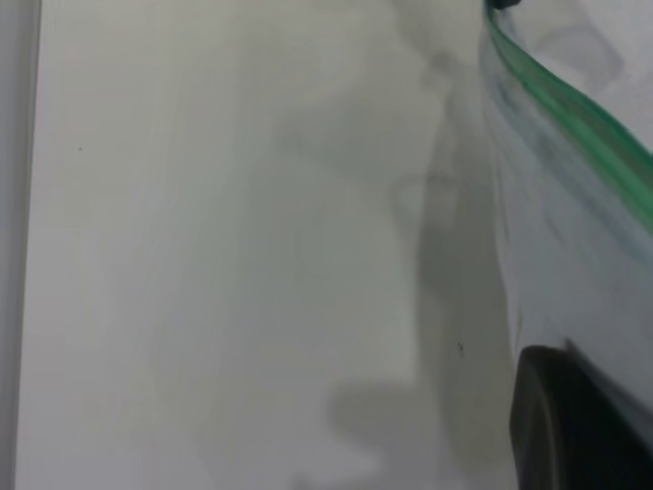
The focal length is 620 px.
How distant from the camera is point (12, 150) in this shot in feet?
1.085

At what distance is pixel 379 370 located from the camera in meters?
0.314

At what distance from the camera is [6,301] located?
12.65 inches

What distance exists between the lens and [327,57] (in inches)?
13.68
